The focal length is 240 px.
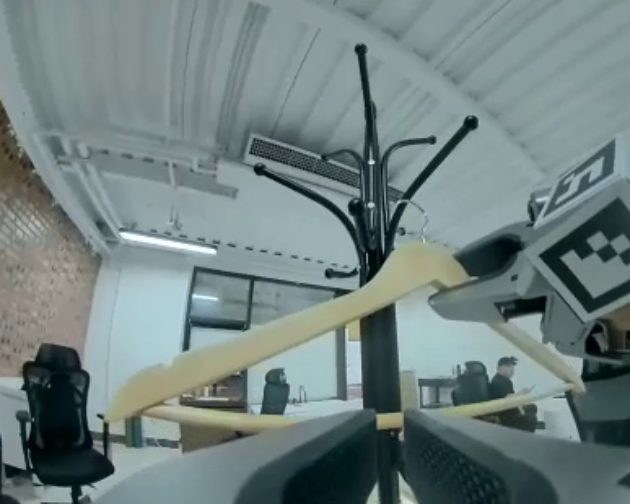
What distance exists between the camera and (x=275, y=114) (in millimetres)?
2688

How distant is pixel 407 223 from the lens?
4464mm

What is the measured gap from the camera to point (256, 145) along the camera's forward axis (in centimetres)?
263.5

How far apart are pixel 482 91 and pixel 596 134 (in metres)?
1.82

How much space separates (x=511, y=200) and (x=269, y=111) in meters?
3.94

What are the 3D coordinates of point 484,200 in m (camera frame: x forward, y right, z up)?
(3.514, 2.774, 0.954)

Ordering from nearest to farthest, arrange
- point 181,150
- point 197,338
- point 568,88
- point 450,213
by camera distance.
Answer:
point 568,88 → point 181,150 → point 450,213 → point 197,338

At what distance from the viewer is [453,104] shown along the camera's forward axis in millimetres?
1978

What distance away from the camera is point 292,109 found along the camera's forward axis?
8.610ft

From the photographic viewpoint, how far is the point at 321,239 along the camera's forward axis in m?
5.40

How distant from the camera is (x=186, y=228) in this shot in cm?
516.5

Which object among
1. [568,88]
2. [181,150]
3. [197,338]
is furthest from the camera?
[197,338]

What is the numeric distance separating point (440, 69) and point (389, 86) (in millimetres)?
521

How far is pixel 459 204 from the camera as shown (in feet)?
12.11

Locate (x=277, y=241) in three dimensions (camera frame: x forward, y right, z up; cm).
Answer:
(558.4, -81.5, 23.3)

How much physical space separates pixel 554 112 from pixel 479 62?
46.13 inches

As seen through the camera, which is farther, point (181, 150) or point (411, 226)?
point (411, 226)

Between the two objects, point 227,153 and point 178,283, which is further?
point 178,283

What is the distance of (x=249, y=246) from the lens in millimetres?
5878

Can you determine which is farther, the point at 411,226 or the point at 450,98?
the point at 411,226

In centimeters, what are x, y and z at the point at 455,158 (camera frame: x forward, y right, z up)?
(286.5, 177.3, 130.8)

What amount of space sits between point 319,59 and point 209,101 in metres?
1.26

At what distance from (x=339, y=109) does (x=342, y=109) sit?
3.5 cm
